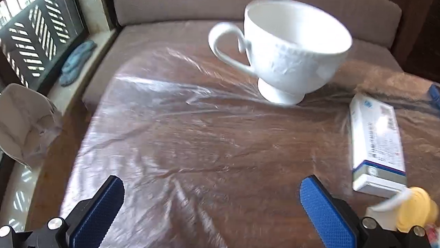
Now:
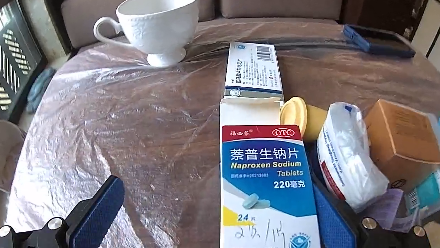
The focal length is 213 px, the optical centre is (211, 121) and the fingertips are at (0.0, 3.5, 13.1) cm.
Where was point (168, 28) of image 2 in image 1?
[314, 71]
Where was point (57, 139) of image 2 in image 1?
[134, 184]
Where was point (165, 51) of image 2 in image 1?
[294, 91]
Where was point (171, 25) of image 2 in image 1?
[318, 68]
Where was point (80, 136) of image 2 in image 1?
[174, 190]
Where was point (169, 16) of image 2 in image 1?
[325, 59]
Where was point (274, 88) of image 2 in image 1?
[399, 168]
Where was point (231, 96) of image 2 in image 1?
[370, 176]
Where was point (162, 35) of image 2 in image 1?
[306, 77]
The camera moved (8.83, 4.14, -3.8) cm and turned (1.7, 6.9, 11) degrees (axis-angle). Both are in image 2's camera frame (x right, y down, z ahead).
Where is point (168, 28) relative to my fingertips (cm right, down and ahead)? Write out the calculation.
Match in image 1: (314, 71)
Lens distortion: too large to triangulate
Depth ≈ 17.6 cm
Right of the camera ≈ -3.8 cm
Down from the camera ≈ -8.3 cm
Offset = (right, down, depth) − fingertips = (-3.8, -8.3, 17.6) − (0.0, 3.5, 13.1) = (-3.8, -11.8, 4.5) cm
Would the fingertips close on that exact spot? no
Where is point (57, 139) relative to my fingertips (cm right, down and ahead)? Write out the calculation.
Match in image 1: (134, 184)
Lens distortion: noticeable, but triangulation still works here
With the camera's turn undone = (134, 184) rotated by (-1.7, -6.9, -11) degrees = (118, 211)
Shift in y = 211 − 139 = 72 px
Pixels from centre = 211 − 121 = 90 px
Depth = (focal length × move down − pixels from centre × move ahead) ÷ shift = (213 × 4.14 − 90 × (-3.8)) ÷ 72 = (881.82 − (-342)) ÷ 72 = 1223.82 ÷ 72 = 17.0 cm
Right of the camera ≈ -15.2 cm
Down from the camera ≈ 1.7 cm
Offset = (right, down, depth) − fingertips = (-15.2, 1.7, 17.0) − (0.0, 3.5, 13.1) = (-15.2, -1.8, 3.9) cm
Would the fingertips close on that exact spot? no
